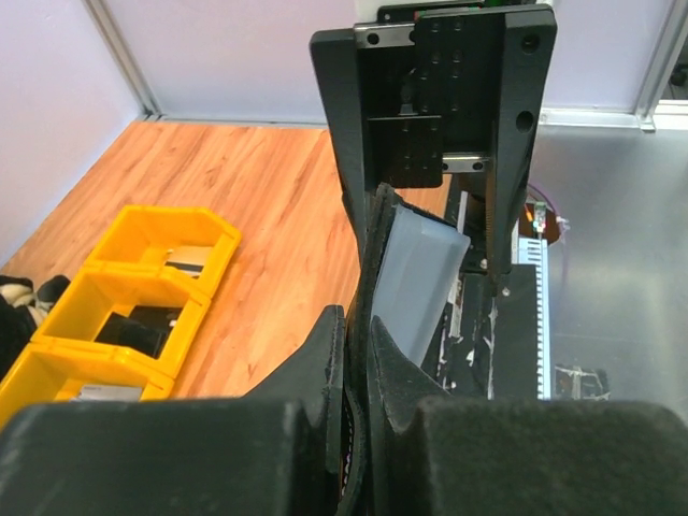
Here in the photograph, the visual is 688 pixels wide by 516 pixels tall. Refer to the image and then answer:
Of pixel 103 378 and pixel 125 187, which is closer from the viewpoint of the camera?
pixel 103 378

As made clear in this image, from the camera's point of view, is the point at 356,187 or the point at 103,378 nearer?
the point at 356,187

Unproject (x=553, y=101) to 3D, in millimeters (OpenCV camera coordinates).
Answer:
(386, -289, 841)

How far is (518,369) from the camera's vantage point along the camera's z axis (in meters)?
0.539

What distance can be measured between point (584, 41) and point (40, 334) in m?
0.907

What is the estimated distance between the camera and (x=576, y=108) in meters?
0.831

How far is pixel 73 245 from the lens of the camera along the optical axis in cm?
79.5

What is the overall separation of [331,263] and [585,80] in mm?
555

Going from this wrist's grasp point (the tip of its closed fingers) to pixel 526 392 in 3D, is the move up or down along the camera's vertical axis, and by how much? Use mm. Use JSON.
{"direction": "down", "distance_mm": 134}

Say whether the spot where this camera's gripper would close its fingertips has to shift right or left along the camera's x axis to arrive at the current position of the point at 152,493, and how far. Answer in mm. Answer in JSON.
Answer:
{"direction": "left", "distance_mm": 17}

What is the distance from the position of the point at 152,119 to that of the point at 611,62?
0.928 metres

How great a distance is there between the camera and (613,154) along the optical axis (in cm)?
75.0

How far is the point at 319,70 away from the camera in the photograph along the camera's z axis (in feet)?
0.693

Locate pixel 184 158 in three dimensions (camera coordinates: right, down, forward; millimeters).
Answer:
(-309, -192, 910)

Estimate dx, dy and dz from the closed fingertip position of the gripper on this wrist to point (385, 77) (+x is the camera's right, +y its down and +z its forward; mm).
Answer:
(16, -110, 82)

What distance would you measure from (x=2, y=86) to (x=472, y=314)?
824mm

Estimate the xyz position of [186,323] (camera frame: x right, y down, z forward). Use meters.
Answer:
(-0.203, 0.084, 0.606)

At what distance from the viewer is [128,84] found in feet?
3.371

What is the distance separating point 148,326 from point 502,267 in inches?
21.74

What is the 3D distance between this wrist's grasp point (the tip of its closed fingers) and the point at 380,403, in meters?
0.072

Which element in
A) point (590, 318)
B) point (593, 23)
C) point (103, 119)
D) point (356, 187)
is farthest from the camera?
point (103, 119)

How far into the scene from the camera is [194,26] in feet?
2.982

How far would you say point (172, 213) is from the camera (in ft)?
2.280

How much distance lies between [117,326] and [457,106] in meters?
0.584

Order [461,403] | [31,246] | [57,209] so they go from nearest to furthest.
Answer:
[461,403], [31,246], [57,209]

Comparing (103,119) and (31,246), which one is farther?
(103,119)

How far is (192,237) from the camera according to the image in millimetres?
725
